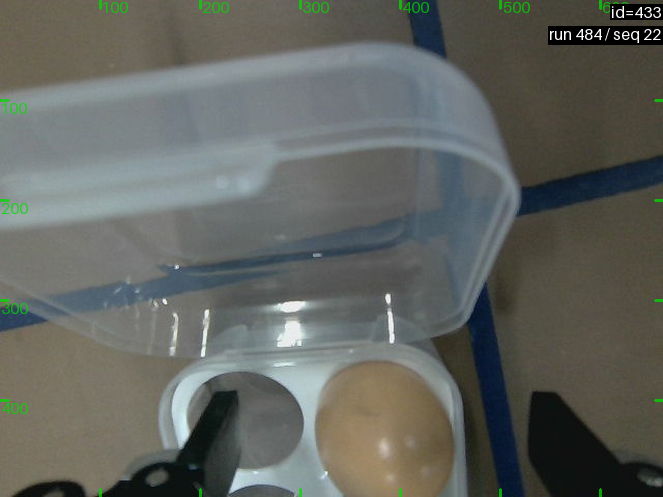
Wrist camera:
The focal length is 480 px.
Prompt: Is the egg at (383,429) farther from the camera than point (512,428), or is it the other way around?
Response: Point (512,428) is farther.

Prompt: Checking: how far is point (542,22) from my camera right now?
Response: Point (542,22) sits about 16.0cm away.

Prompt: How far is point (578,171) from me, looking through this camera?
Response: I'd estimate 16.9cm.

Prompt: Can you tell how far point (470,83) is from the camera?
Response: I'd say 16.5cm.

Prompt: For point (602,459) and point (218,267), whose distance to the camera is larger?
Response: That's point (218,267).

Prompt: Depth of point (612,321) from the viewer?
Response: Somewhere near 18.1cm.

